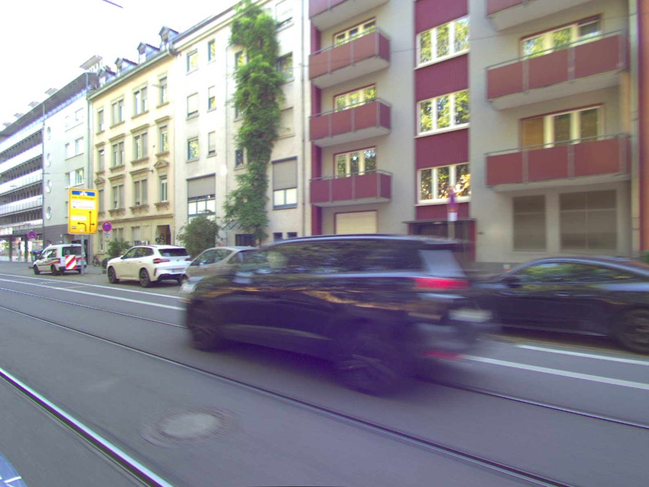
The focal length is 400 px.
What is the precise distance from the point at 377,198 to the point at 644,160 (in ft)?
27.6

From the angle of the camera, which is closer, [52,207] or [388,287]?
[388,287]

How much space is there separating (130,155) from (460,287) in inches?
1268

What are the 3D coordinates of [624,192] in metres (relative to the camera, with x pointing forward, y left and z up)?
(12.54, -8.87, 1.46)

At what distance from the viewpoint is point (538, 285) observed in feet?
11.8

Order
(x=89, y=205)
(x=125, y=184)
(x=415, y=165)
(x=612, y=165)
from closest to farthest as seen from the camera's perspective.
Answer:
(x=612, y=165) < (x=415, y=165) < (x=89, y=205) < (x=125, y=184)

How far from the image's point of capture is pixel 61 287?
1532 cm

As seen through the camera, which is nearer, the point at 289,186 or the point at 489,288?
the point at 489,288

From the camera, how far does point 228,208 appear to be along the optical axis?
2022 cm

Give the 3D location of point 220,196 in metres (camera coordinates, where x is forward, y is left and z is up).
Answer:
(23.55, 6.17, 2.70)

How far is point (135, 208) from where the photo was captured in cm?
2983

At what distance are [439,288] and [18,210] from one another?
194ft

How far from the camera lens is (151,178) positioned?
28464 mm

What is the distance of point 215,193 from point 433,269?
21525 millimetres

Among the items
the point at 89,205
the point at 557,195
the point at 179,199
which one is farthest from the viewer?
the point at 179,199

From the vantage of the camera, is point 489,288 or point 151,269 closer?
point 489,288

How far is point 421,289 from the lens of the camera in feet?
12.7

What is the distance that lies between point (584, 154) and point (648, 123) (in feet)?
5.80

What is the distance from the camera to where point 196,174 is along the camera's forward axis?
2509cm

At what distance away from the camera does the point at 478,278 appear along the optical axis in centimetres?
364

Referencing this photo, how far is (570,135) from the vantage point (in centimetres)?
1365

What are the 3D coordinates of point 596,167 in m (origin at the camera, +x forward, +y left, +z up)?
(11.96, -7.70, 2.11)

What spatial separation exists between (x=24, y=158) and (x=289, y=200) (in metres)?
43.7
